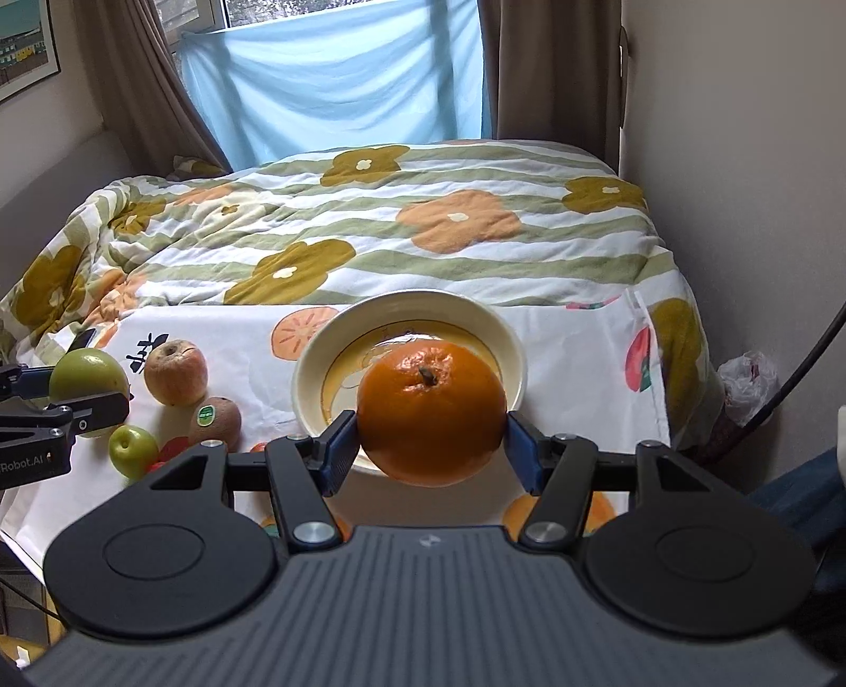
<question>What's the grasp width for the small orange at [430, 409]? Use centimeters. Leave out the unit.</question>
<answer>4.9</answer>
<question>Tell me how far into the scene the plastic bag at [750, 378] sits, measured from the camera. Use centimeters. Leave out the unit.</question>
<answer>58.4</answer>
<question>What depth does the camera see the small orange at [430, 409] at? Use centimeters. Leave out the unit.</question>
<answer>11.9</answer>
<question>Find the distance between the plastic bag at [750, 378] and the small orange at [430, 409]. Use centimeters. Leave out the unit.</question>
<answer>79.6</answer>
